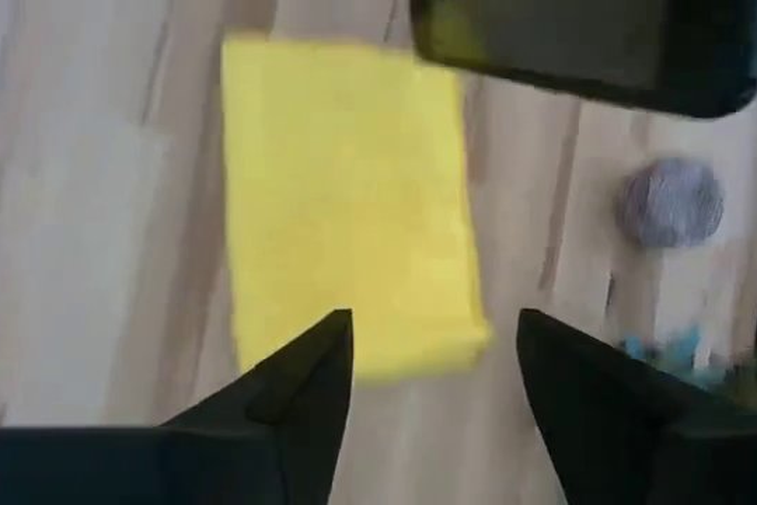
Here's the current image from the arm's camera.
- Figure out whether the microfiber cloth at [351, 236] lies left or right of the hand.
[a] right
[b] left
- [b] left
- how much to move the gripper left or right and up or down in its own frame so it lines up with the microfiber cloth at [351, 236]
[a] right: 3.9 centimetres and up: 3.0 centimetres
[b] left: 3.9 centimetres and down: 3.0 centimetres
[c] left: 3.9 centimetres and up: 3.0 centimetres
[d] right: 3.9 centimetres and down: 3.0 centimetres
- [b] left: 3.9 centimetres and down: 3.0 centimetres
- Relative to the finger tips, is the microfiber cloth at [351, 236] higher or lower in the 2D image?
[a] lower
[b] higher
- [b] higher
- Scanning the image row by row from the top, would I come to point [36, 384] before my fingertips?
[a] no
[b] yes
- [a] no
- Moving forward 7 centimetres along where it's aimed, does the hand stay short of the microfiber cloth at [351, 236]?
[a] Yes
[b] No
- [a] Yes
